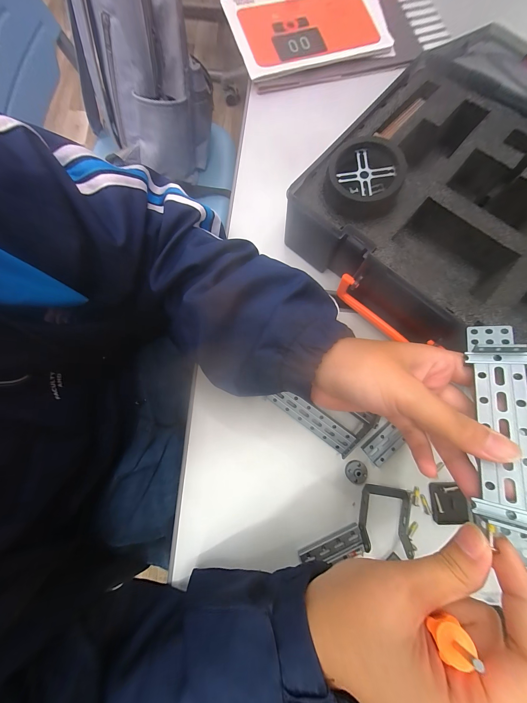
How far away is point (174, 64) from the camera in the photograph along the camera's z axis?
16.57 inches

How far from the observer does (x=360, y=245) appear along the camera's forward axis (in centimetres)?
21.2

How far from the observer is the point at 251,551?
23.3 cm

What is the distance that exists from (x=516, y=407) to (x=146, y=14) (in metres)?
0.688

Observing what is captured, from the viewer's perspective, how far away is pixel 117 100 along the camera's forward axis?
47.1 centimetres

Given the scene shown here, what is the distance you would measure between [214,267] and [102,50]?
1.841 ft

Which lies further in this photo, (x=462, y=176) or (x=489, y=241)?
(x=462, y=176)

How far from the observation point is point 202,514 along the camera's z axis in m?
0.244

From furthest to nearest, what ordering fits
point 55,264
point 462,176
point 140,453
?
point 140,453
point 462,176
point 55,264

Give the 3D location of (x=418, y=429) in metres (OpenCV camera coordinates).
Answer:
(0.117, 0.059, 0.183)

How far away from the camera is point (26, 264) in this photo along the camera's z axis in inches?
6.17

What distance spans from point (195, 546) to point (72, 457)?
0.152 metres

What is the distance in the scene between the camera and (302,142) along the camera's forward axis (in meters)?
0.433

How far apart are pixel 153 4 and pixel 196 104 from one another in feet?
0.432

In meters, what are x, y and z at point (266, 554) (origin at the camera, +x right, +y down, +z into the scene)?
(0.002, 0.194, 0.230)

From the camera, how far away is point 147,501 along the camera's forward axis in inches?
14.31

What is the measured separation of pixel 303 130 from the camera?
40.8 cm

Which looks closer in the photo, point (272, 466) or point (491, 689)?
point (491, 689)

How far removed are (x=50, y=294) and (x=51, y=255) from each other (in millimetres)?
27

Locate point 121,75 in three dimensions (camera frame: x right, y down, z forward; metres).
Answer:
(-0.256, -0.497, 0.434)

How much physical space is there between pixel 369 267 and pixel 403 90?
20.6 centimetres

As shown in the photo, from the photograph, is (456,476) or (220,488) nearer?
(456,476)

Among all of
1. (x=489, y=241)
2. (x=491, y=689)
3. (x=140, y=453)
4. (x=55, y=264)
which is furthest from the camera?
(x=140, y=453)
